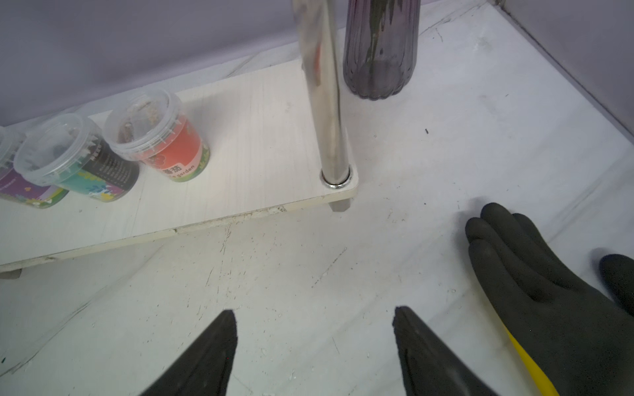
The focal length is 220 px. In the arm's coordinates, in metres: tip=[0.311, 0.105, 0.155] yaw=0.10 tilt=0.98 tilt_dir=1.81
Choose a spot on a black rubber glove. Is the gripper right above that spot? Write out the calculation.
Black rubber glove: at (548, 294)
Spot straight below the gripper: (343, 323)
Offset right in the image ≈ 0.165 m
Offset up in the image ≈ 0.020 m
Image right, in the arm's axes = (cos(yaw), sin(yaw)) = (cos(0.10), sin(0.10)) = (0.995, 0.100)
Image up, in the arm's axes = (-sin(yaw), cos(yaw)) = (-0.100, 0.995)
Move = offset right × image right + offset up × image up = 0.165 × (0.995, 0.100) + 0.020 × (-0.100, 0.995) = (0.162, 0.036) m
Goal = tip + move = (0.311, 0.105) + (0.162, 0.036) = (0.473, 0.141) m
Length of the move = √(0.162² + 0.036²) = 0.166 m
Lined up (within 0.02 m)? 0.166 ≥ 0.02, so no
